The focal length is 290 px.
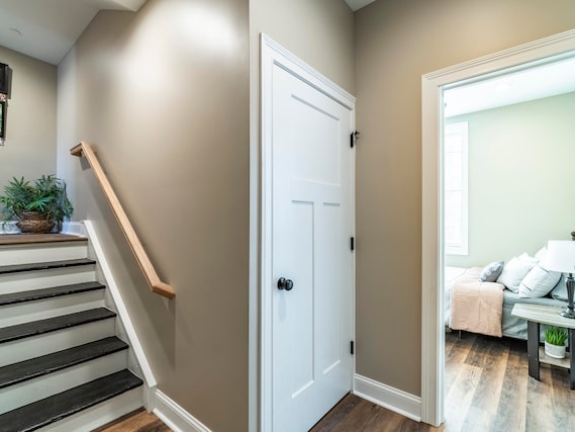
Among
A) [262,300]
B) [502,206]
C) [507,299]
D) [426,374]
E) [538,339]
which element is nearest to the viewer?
[262,300]

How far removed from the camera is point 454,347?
2.84 metres

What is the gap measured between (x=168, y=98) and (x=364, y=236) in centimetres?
154

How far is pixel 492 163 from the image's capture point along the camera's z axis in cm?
407

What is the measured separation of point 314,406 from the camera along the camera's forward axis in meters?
1.73

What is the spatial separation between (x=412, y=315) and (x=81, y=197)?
3.15m

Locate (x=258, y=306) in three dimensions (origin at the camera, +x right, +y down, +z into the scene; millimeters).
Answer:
(-135, 422, 1376)

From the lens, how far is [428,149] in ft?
5.56

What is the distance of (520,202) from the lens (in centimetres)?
385

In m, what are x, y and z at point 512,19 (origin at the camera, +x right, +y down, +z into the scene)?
(1.17, -1.01, 1.45)

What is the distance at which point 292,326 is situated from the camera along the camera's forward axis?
5.17ft

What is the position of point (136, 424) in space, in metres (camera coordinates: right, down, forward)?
(-0.89, 1.24, 1.78)

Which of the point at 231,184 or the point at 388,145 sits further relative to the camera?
the point at 388,145

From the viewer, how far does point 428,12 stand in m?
1.72

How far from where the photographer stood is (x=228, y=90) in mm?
1420

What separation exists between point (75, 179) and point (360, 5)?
10.2ft

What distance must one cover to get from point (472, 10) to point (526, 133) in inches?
123

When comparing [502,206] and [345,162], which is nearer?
[345,162]

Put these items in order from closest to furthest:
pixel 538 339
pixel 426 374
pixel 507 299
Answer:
pixel 426 374 < pixel 538 339 < pixel 507 299

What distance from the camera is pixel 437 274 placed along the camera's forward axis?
1.67 metres

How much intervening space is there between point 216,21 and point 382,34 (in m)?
1.11

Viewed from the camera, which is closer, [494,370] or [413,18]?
[413,18]

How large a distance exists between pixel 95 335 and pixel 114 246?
65 centimetres
